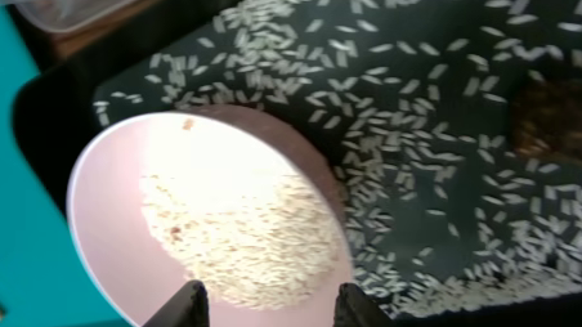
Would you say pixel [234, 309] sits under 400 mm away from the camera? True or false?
true

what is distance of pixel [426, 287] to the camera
About 199 mm from the camera.

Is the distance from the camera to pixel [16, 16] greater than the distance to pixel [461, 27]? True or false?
true

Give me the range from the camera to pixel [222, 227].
The depth is 201 mm.

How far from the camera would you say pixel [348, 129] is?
I'd say 175 mm.

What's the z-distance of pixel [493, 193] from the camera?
That's 173 mm.

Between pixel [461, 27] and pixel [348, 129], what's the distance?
That's roughly 56 mm.

